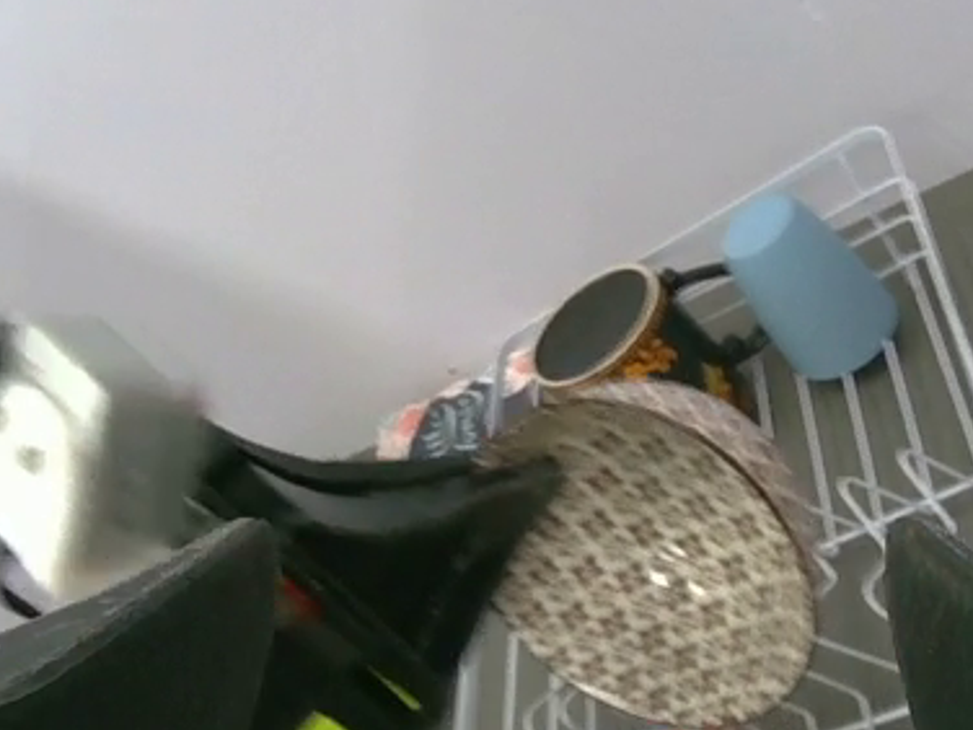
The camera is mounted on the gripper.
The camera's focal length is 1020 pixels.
- To pass between the black mug and the pale blue cup without going around either, which side of the black mug should the fingers skim past, right or left?
- Right
- In the camera image, the black mug is absent from which side of the pale blue cup: right or left?
- Right
- Where would you grab the dish rack at x=901, y=438, its left or right side, to pull it in toward the middle of the image?
- Left
